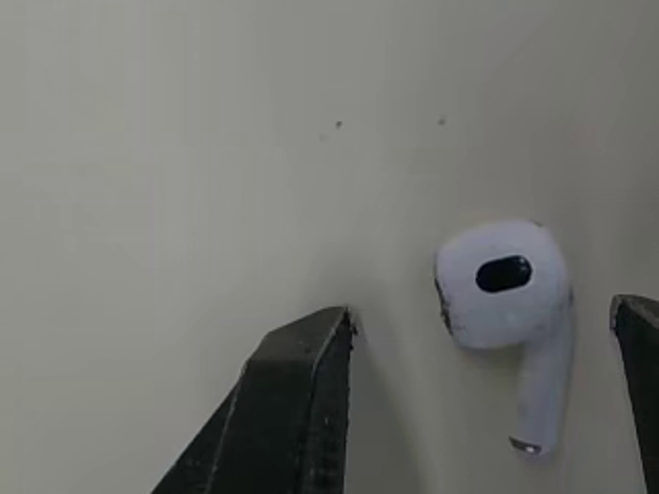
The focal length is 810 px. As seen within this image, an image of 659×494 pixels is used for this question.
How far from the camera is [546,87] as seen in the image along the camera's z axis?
0.096 m

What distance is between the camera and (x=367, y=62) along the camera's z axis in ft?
0.318

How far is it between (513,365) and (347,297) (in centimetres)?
2.3

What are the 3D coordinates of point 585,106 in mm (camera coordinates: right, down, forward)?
(31, -17, 96)

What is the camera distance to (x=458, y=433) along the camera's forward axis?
10.2 centimetres

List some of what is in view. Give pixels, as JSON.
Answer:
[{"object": "table", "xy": [48, 60]}]

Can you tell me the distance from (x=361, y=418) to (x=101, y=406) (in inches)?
1.32

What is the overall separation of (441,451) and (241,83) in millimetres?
53

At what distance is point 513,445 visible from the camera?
0.102 m

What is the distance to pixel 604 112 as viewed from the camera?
0.095 metres

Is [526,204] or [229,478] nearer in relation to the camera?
[229,478]

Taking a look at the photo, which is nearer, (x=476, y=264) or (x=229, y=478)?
(x=229, y=478)

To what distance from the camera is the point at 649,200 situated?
0.317 feet

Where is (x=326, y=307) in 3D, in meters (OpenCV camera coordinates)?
(0.000, 0.007, 0.100)

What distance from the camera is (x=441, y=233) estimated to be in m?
0.099

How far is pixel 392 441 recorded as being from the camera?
0.339 feet
